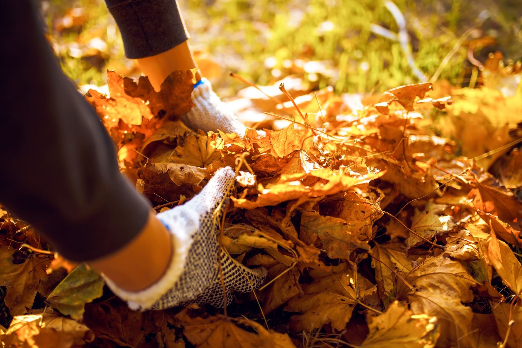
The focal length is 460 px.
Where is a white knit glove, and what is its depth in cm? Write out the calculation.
Pixel: (195, 254)
Edge pixels: (172, 306), (233, 171)
Size in pixels = sqrt((233 - 172)^2 + (306 - 171)^2) = 148 px
Actual size: about 15.1 cm
Distance from the camera = focal length * actual size / size in pixels = 460 * 15.1 / 148 = 46.9 cm
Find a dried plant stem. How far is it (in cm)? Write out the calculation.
Pixel: (304, 126)
Edge pixels: (266, 112), (344, 140)
Size in pixels = sqrt((344 - 266)^2 + (140 - 112)^2) = 83 px
Actual size: about 10.1 cm
Distance from the camera = focal length * actual size / size in pixels = 460 * 10.1 / 83 = 56.0 cm
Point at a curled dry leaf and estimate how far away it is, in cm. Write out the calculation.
Pixel: (310, 190)
Edge pixels: (234, 202), (378, 171)
Size in pixels = sqrt((378 - 234)^2 + (202 - 171)^2) = 147 px
Actual size: about 15.7 cm
Distance from the camera = focal length * actual size / size in pixels = 460 * 15.7 / 147 = 49.1 cm
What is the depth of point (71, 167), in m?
0.36
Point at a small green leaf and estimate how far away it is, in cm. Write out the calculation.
Pixel: (76, 291)
Edge pixels: (54, 308), (97, 273)
Size in pixels = sqrt((97 - 54)^2 + (308 - 273)^2) = 55 px
Actual size: about 6.0 cm
Distance from the camera = focal length * actual size / size in pixels = 460 * 6.0 / 55 = 50.2 cm
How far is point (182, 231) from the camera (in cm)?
44.7
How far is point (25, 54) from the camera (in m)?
0.35
